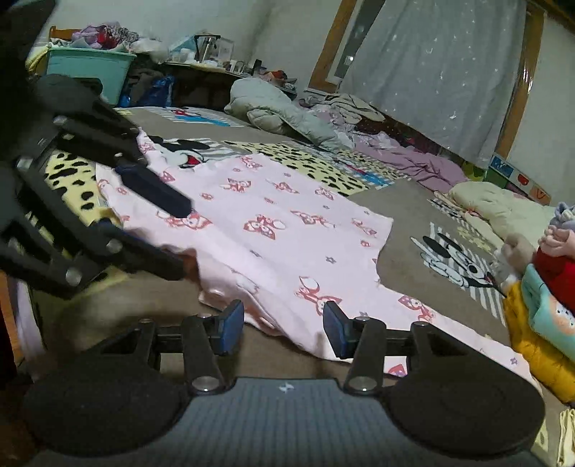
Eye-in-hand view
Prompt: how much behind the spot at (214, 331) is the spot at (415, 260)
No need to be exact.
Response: 27 centimeters.

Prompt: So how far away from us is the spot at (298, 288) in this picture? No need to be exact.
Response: 22 centimeters.

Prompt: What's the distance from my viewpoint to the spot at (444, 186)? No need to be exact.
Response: 115 centimeters.

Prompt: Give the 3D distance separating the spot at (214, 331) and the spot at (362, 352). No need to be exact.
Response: 5 centimeters.

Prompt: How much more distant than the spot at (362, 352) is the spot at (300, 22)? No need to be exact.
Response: 160 centimeters.

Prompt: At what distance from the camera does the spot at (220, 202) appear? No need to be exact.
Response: 30 centimeters.

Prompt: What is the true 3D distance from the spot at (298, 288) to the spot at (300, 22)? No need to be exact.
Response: 237 centimeters.

